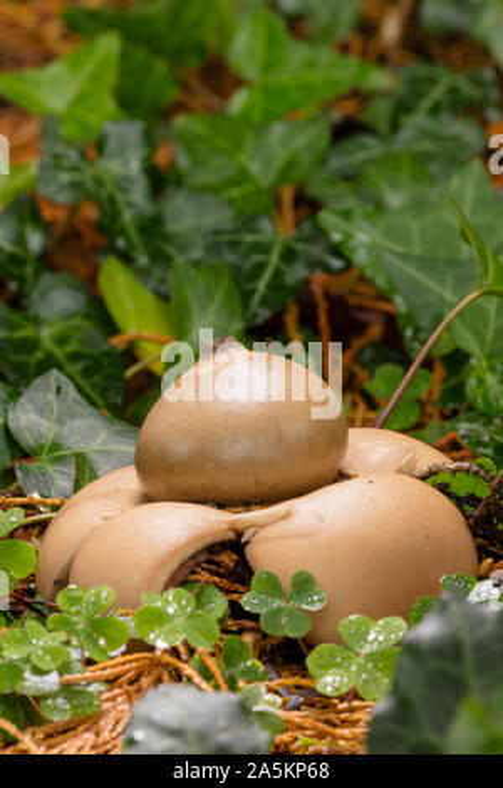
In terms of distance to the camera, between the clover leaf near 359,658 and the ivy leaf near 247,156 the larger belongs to the ivy leaf.
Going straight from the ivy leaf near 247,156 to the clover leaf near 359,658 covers 20.0 centimeters.
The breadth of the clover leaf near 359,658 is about 1.9 centimeters.
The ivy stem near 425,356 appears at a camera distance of 31.3 centimeters.
